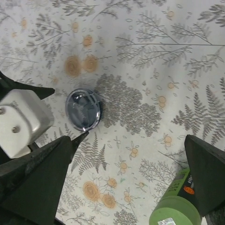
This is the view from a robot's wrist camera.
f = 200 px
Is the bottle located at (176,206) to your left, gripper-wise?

no

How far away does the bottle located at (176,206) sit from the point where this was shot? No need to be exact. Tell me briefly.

Looks like 20 centimeters.

